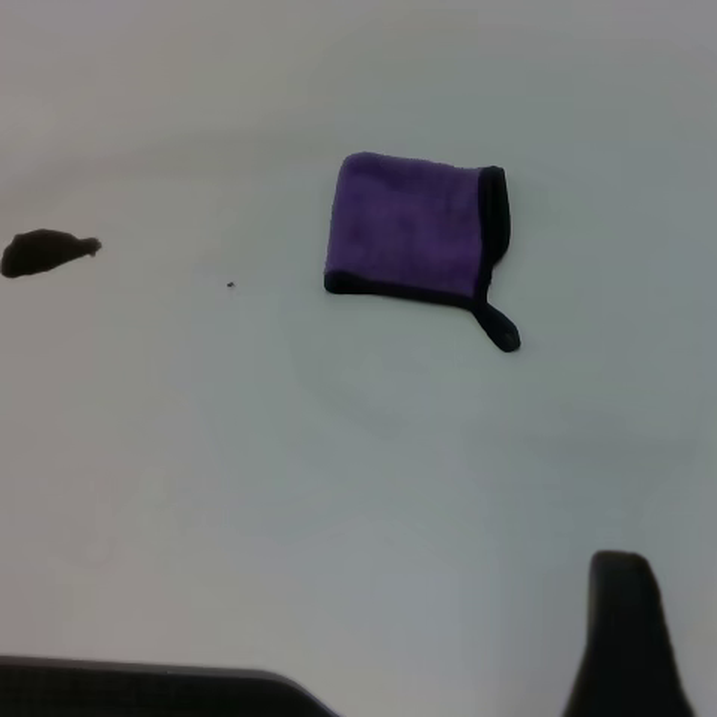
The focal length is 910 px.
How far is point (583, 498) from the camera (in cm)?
51.9
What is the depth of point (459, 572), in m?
0.494
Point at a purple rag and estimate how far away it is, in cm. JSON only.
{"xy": [420, 227], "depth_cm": 61.6}
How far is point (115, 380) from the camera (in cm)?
55.8
